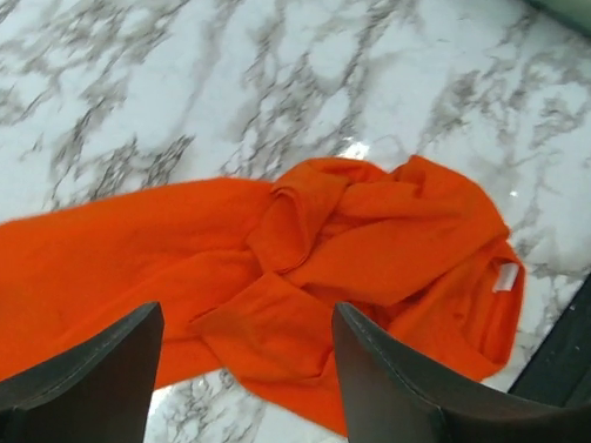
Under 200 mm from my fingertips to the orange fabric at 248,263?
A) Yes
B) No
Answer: B) No
